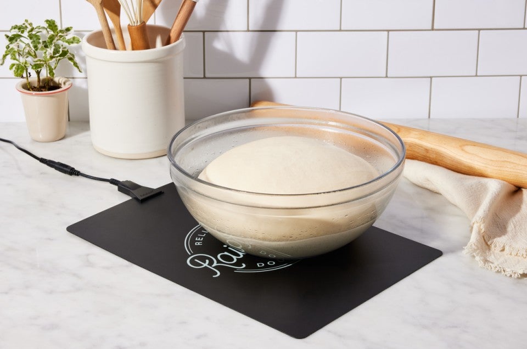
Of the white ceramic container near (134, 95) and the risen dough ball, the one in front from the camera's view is the risen dough ball.
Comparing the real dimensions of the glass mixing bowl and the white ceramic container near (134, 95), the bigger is the glass mixing bowl.
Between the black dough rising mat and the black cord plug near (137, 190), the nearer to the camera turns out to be the black dough rising mat.
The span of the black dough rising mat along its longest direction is 15.3in.
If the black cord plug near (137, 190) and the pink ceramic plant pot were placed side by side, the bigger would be the pink ceramic plant pot.
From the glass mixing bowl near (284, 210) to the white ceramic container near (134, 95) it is 14.8in.
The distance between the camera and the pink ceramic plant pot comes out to 52.1in.
